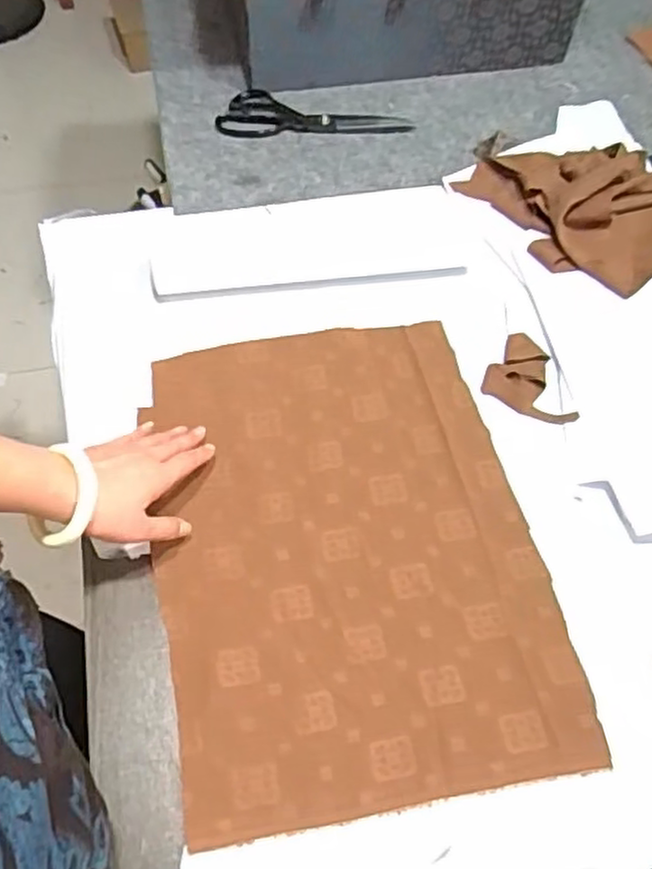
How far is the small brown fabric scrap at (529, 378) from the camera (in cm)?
76.4
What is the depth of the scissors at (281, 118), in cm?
93.1
